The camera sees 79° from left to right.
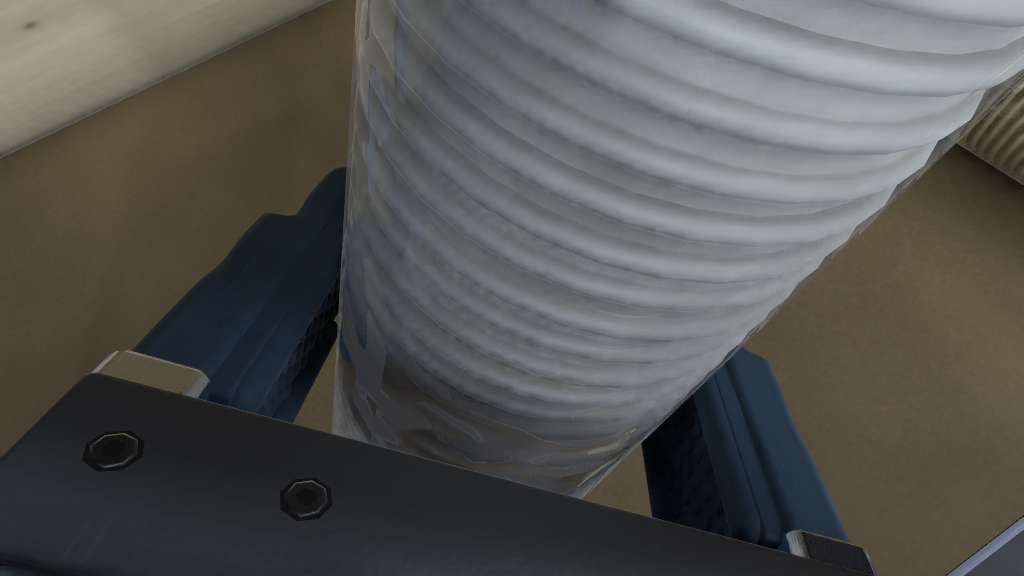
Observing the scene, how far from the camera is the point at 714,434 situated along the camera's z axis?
0.10 metres

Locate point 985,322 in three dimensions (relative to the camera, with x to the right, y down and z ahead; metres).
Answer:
(0.239, 0.017, 0.314)

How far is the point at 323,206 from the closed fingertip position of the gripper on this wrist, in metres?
0.05

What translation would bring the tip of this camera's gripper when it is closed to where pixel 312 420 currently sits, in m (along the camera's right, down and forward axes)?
(-0.107, 0.075, 0.178)

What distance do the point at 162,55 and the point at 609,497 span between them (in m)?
0.45

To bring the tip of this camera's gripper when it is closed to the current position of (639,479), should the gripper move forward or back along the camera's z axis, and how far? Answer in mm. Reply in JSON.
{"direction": "forward", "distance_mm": 144}

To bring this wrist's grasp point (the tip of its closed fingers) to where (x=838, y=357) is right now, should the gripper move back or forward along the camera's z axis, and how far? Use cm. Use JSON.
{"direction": "forward", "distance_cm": 16.1}

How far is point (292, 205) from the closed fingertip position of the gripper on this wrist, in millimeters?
291

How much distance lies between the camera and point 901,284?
0.33m

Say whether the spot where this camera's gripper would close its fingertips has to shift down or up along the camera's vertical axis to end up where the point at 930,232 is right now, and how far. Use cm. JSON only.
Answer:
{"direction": "up", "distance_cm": 2.6}

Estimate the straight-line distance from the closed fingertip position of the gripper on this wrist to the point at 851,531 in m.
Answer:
0.22

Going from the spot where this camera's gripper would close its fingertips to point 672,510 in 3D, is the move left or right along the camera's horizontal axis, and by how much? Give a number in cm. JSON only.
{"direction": "right", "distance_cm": 2.9}

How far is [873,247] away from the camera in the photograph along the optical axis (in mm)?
341

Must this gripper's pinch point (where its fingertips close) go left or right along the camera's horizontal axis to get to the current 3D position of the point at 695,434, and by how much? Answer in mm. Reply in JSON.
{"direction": "right", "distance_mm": 33}

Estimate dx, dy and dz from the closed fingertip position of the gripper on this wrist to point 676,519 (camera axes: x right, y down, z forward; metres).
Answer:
(0.029, 0.046, -0.040)

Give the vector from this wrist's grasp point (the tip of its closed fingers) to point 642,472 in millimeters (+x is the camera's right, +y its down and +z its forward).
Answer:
(62, 93, 146)

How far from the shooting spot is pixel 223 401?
8.0cm

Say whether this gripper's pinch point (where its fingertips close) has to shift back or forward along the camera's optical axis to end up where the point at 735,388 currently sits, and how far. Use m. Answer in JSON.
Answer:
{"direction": "back", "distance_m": 0.040}

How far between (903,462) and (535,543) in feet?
0.96
